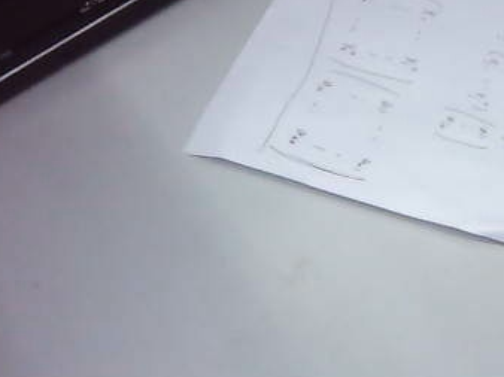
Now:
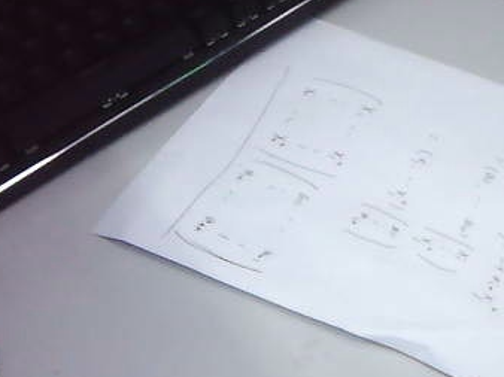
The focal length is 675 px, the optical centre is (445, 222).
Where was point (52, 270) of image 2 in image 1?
[31, 182]
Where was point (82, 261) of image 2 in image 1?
[62, 173]
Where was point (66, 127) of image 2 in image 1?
[41, 31]
